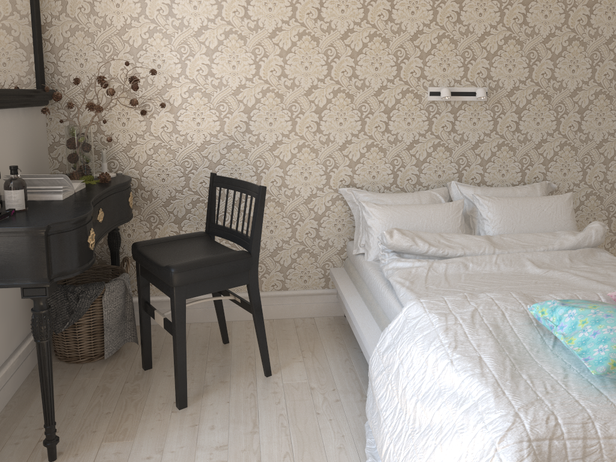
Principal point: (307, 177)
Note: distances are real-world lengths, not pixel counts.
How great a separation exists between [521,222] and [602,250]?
37 cm

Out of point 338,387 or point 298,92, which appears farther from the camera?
point 298,92

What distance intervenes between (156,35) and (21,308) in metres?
1.40

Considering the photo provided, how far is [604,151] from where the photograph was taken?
3.03 metres

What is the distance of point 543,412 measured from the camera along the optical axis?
1.23 meters

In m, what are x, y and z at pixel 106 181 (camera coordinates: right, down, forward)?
(-0.92, 0.02, 2.41)

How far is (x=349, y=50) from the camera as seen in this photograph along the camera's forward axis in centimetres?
276

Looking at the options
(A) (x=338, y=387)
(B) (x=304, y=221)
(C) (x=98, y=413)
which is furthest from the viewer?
(B) (x=304, y=221)

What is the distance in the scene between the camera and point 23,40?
2.36 meters

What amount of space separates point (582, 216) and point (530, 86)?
832 mm

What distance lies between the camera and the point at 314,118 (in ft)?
9.17

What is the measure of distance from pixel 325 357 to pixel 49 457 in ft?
3.93

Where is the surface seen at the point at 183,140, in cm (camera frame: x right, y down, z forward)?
(-64, -19, 273)

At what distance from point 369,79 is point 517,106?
2.79 feet

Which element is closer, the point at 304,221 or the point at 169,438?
the point at 169,438

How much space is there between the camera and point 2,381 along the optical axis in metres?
2.10

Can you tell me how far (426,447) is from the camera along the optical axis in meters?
1.40

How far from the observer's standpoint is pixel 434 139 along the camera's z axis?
2892 mm

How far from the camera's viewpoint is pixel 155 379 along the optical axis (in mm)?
2308

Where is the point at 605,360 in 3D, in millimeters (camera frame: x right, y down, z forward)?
(743, 457, 1325)

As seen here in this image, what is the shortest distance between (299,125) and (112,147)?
37.9 inches

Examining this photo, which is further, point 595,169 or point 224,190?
point 595,169

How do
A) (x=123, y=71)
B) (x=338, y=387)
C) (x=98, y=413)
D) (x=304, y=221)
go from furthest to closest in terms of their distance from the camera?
(x=304, y=221) → (x=123, y=71) → (x=338, y=387) → (x=98, y=413)
